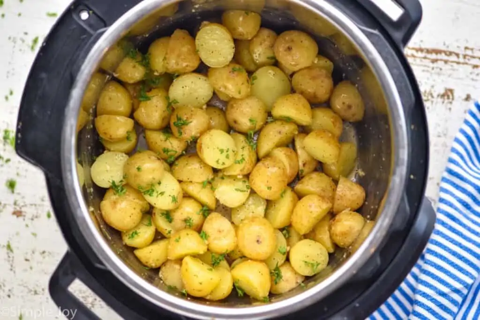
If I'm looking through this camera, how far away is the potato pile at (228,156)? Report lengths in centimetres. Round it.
66

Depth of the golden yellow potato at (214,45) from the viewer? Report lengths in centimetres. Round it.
66

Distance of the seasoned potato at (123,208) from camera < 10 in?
No

